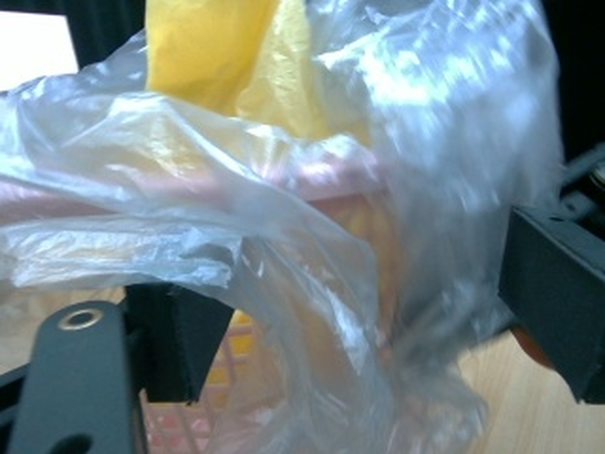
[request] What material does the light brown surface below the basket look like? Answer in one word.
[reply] Wood
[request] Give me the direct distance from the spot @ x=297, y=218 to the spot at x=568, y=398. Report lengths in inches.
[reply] 14.8 in
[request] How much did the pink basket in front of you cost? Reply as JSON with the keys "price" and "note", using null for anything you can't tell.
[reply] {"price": null, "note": "The photo doesn't show what the basket cost."}
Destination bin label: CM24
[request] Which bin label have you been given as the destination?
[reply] The destination bin label is CM24.
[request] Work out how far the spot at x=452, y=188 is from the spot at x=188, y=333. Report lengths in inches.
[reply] 2.6 in
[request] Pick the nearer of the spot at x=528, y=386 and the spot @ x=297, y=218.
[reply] the spot @ x=297, y=218
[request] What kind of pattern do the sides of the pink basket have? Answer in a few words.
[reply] A grid of open holes
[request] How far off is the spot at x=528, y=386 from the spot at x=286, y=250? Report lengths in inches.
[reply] 14.6 in
